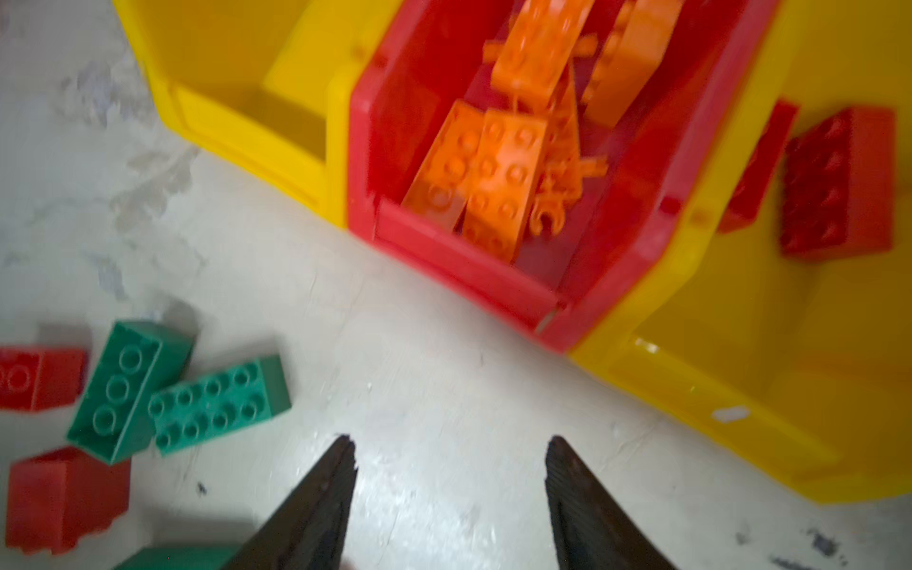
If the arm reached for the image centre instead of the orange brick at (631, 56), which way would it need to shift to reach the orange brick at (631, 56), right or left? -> Right.
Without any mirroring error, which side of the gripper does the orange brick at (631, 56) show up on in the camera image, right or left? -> Right.
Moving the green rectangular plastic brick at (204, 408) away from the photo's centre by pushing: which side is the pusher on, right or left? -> Right.
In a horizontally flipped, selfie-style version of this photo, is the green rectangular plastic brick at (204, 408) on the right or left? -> Right.
